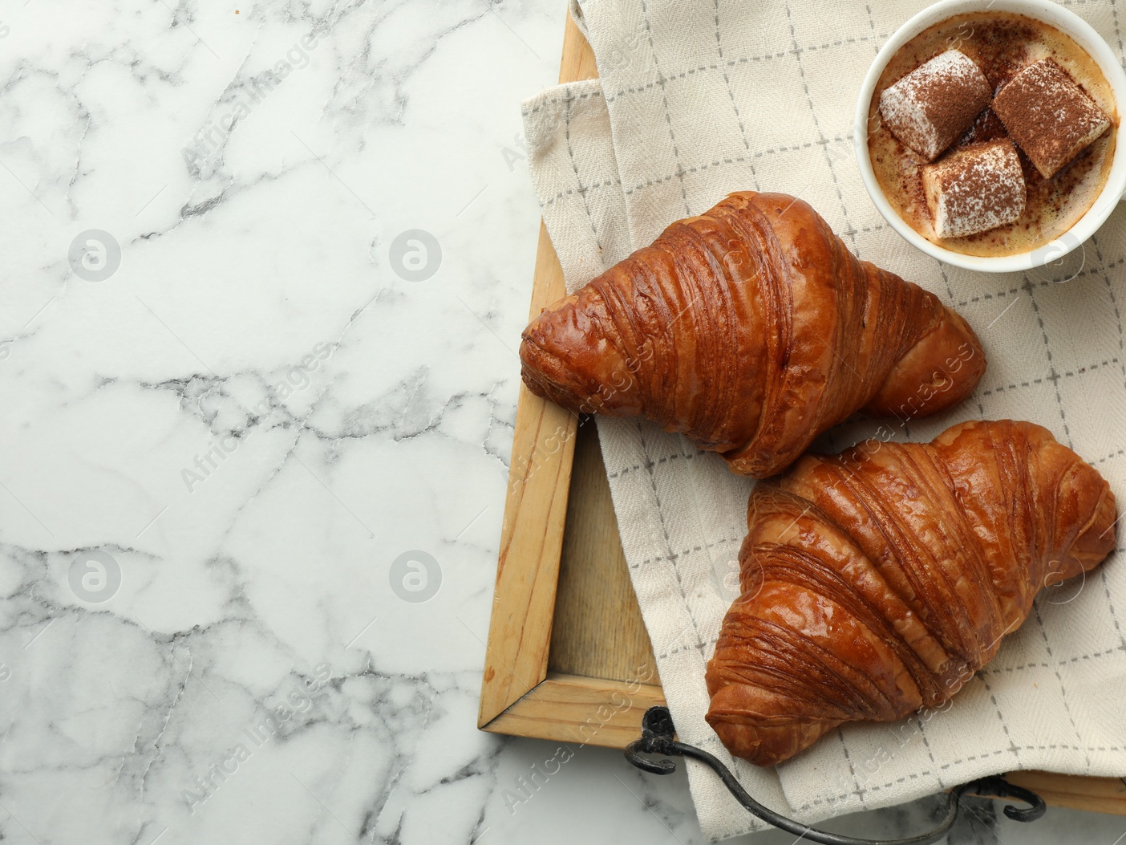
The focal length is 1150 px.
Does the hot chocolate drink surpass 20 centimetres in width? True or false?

false

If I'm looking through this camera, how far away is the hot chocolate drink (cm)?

around 36.8 centimetres

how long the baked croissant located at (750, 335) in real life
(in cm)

around 15.3 centimetres

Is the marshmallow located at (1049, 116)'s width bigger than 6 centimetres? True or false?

false

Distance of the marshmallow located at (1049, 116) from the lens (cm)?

around 36.3 centimetres

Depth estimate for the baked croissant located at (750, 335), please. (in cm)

around 37.6 centimetres

